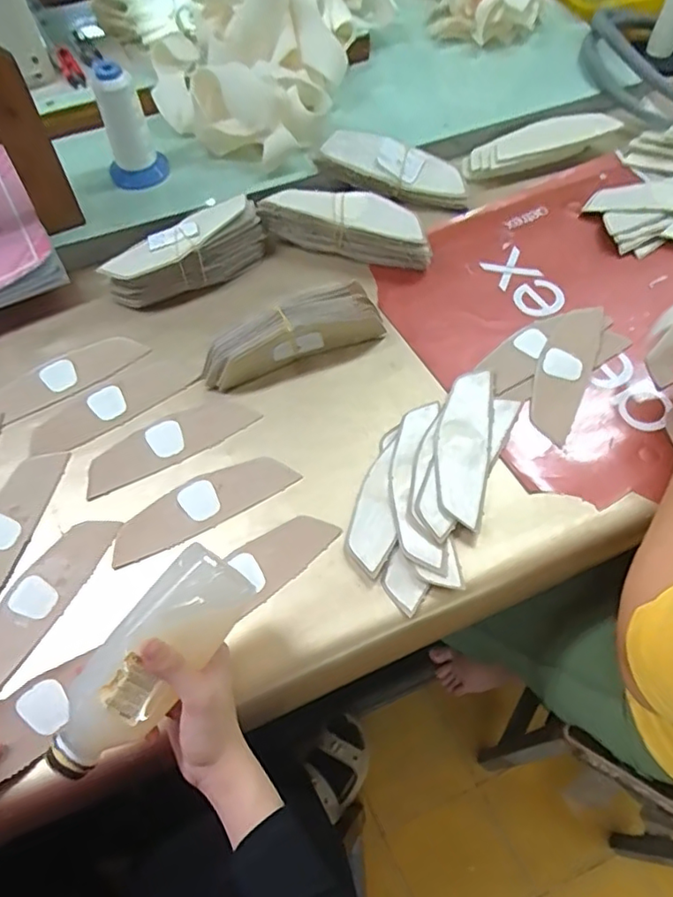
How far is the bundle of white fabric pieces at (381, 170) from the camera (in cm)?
67.4
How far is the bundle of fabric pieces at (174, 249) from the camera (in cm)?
62.4
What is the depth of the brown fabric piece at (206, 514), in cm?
53.8
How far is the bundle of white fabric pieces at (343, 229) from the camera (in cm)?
63.1
